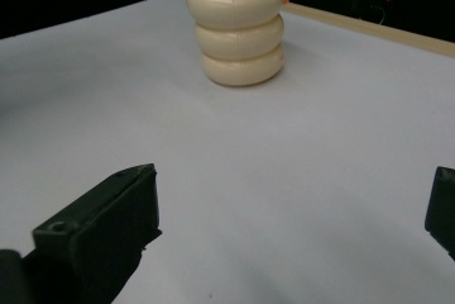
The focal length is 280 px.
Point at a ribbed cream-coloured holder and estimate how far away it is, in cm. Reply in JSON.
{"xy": [239, 24], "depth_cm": 26.9}
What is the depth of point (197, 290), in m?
0.165
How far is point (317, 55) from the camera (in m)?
0.366
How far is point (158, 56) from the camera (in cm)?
39.9
